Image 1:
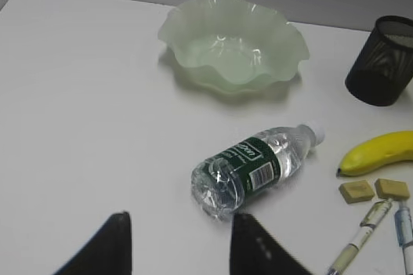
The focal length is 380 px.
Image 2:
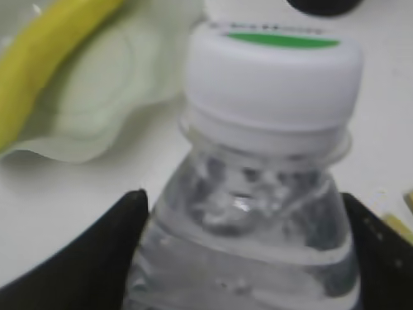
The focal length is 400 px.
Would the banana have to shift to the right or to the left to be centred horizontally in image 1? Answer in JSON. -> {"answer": "left"}
